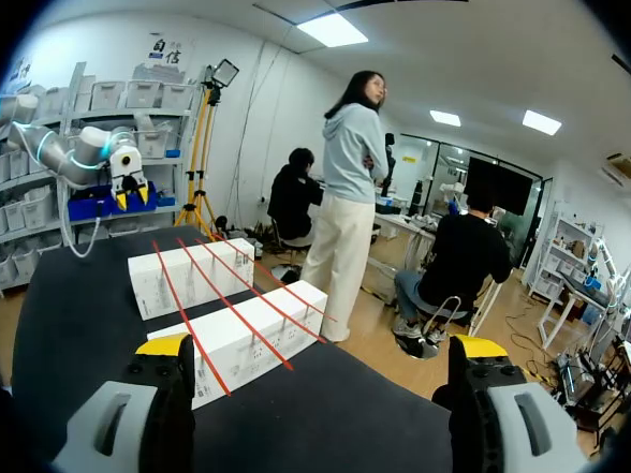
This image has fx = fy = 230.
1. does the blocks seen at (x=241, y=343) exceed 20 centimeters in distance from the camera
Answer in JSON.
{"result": true}
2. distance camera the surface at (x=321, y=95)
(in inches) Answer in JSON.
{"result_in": 122.1}
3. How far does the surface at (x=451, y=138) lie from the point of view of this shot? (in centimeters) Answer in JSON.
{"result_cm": 465.5}
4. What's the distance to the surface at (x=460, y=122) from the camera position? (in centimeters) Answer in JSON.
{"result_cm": 345.3}
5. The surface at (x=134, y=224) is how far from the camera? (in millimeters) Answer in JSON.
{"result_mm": 1728}
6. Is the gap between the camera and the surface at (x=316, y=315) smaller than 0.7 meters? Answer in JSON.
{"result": true}
